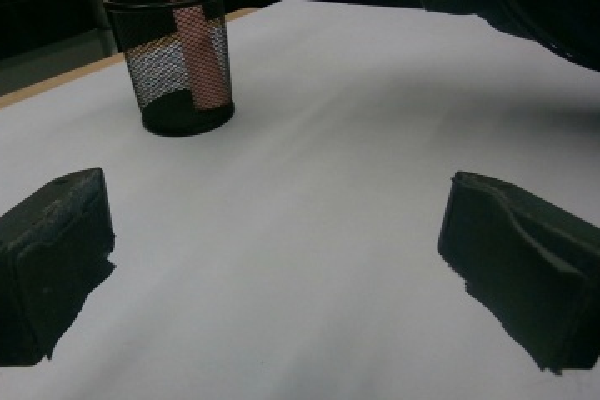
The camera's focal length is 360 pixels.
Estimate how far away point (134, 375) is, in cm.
14.6
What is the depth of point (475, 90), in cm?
32.7
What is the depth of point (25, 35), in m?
1.521
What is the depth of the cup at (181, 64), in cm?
28.1
